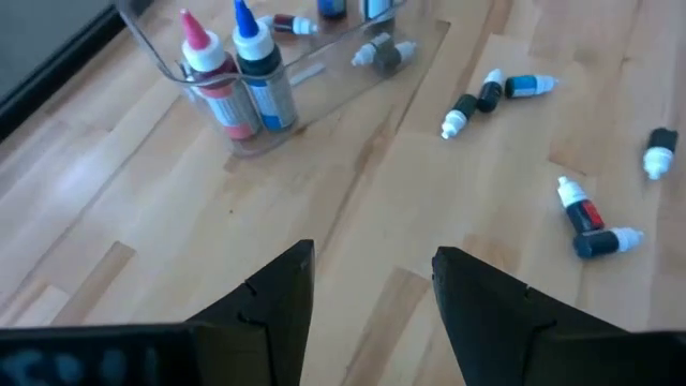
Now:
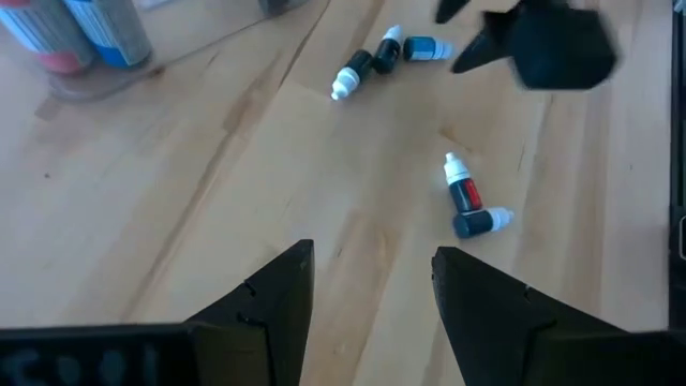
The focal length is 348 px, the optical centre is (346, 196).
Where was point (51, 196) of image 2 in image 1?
[234, 227]
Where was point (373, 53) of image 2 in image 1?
[477, 95]
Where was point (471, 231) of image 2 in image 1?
[594, 251]
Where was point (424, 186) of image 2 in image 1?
[539, 209]
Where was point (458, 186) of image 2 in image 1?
[575, 207]
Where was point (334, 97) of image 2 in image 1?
[445, 136]
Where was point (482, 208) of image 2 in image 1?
[605, 228]
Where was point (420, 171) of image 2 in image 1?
[533, 196]
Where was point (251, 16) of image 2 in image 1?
[369, 80]
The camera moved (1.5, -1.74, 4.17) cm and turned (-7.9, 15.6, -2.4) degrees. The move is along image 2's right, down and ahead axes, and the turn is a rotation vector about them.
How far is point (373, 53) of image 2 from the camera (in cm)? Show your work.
In image 1: (477, 95)
Lens distortion: small
With the camera's turn undone = (477, 95) rotated by (7.9, -15.6, 2.4) degrees = (385, 52)
Shift in x = 385 - 373 = 12 px
Pixels from centre = 385 - 346 = 39 px
Depth = (focal length × move right - pixels from centre × move ahead) / shift = (348 × 1.5 - 39 × 4.17) / 12 = (522 - 162.63) / 12 = 359.37 / 12 = 29.9 cm
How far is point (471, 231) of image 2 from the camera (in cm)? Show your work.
In image 1: (594, 251)
Lens distortion: small
With the camera's turn undone = (594, 251) rotated by (7.9, -15.6, 2.4) degrees = (469, 205)
Shift in y = 205 - 231 = -26 px
Pixels from centre = 205 - 196 = 9 px
Depth = (focal length × move down - pixels from centre × move ahead) / shift = (348 × (-1.74) - 9 × 4.17) / (-26) = (-605.52 - 37.53) / (-26) = -643.05 / (-26) = 24.7 cm
